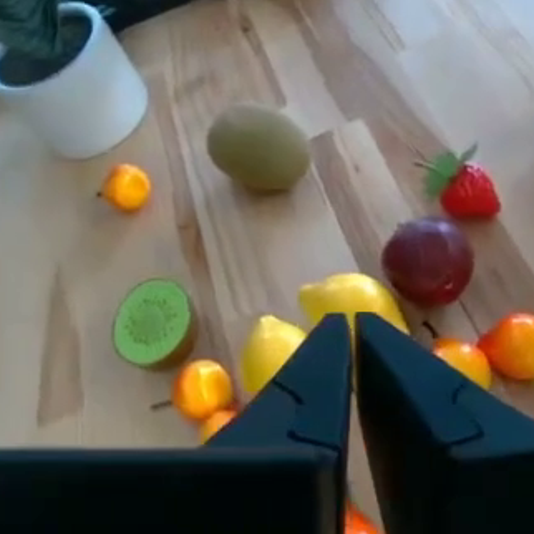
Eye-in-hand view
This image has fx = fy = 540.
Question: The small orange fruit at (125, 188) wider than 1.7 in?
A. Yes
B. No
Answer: B

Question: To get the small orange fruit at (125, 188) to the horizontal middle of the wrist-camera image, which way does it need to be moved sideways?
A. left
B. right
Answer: B

